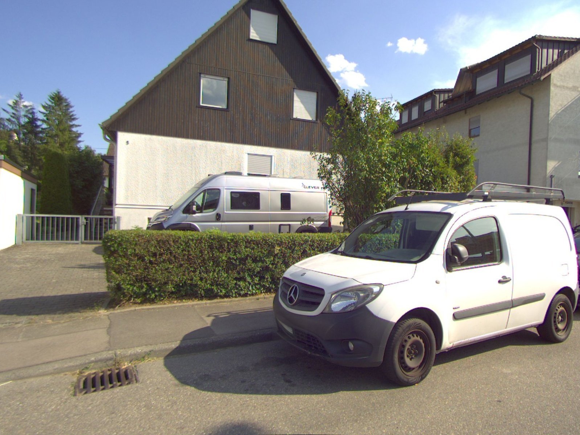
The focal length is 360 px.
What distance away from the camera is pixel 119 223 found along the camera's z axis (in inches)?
510

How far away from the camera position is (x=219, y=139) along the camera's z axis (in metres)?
14.0

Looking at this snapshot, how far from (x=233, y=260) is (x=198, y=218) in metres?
4.97

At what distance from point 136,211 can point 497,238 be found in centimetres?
1211

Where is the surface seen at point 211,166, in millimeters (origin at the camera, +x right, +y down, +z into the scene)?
(-3000, -1904, 13916)

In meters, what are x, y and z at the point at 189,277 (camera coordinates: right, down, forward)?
(-1.56, 0.90, 5.66)

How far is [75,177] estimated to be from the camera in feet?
65.8

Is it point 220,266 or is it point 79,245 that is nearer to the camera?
point 220,266

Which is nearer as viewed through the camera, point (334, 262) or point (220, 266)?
point (334, 262)

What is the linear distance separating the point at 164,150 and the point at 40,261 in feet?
18.8

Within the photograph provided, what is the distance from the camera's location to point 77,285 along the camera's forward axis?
6673 mm

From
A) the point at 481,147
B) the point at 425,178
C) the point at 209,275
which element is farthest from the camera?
the point at 481,147

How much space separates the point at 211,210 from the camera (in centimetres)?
1073

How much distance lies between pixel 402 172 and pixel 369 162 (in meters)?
0.99

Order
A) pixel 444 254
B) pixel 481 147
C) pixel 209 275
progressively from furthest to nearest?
pixel 481 147, pixel 209 275, pixel 444 254

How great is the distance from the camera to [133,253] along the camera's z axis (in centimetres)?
516

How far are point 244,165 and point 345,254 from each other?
35.0 feet

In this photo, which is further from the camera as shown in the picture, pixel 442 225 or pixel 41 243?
pixel 41 243

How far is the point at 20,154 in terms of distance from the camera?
65.0m

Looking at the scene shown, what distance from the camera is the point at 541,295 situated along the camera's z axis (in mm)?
4285

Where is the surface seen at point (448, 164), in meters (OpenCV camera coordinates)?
(4.10, -1.33, 9.07)

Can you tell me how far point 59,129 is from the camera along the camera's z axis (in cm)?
6776

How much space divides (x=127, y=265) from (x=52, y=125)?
7517cm
